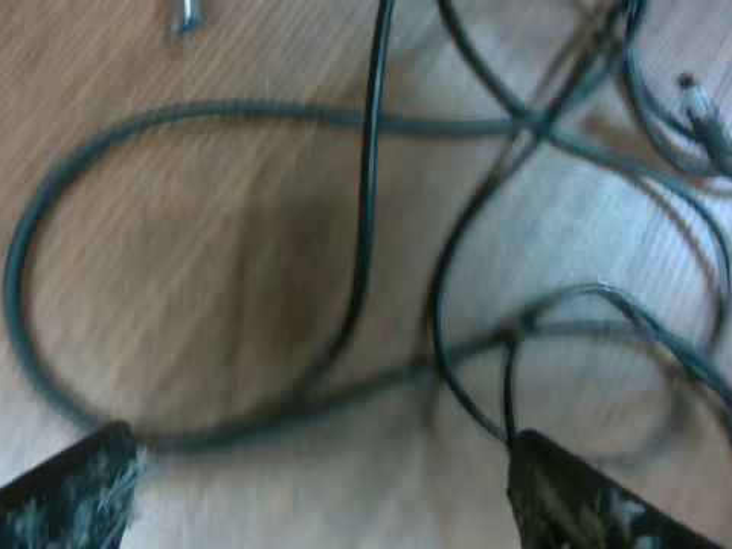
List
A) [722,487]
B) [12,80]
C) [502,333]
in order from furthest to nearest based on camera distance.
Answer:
[722,487]
[502,333]
[12,80]

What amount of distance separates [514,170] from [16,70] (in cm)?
16.1

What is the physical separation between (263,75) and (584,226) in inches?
4.98

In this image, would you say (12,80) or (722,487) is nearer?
(12,80)

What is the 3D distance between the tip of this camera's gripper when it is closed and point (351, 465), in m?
0.066

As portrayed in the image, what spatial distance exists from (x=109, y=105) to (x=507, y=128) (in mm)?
133

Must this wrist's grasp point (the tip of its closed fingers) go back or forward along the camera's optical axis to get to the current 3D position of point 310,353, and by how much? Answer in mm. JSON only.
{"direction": "forward", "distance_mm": 59}

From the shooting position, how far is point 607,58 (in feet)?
0.647

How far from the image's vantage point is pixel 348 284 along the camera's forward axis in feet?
0.523

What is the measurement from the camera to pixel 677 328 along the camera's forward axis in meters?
0.198

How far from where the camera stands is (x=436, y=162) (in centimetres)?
17.2

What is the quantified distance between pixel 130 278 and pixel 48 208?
0.099ft

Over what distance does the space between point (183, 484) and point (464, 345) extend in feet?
0.323

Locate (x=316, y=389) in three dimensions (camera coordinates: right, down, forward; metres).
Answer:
(-0.016, 0.036, 0.154)

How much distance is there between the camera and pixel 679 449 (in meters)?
0.194

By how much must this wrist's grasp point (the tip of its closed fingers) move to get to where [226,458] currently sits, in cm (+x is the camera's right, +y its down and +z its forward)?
(-3.4, 2.1, 4.9)

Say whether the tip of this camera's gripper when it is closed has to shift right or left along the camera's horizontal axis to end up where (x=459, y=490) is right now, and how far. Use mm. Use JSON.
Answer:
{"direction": "right", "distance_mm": 39}

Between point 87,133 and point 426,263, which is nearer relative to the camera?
point 87,133

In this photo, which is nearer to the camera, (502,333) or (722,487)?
(502,333)

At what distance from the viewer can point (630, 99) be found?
0.652ft

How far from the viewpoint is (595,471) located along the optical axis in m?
0.076

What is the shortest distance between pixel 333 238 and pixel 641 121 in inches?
5.24

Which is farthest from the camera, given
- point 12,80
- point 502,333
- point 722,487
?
point 722,487

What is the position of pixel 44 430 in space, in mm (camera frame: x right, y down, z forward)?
(-89, 43, 130)

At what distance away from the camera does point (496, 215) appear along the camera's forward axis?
177mm

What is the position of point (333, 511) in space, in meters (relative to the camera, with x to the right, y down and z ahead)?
(-0.010, 0.074, 0.153)

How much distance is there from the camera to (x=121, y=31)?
0.143 metres
